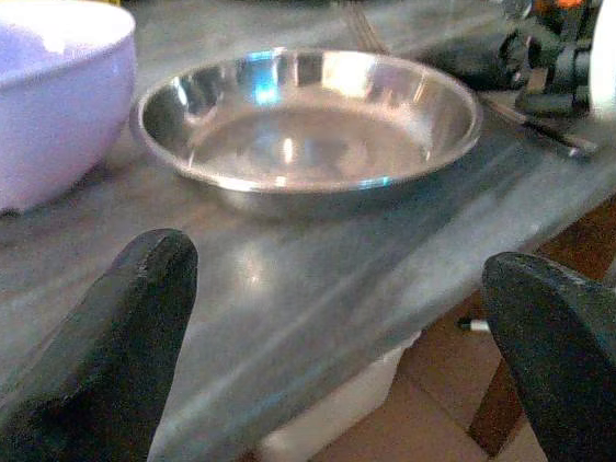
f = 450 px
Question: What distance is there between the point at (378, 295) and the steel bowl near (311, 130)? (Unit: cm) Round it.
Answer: Approximately 12 cm.

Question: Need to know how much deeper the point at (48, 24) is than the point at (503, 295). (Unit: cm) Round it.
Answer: Approximately 13 cm.

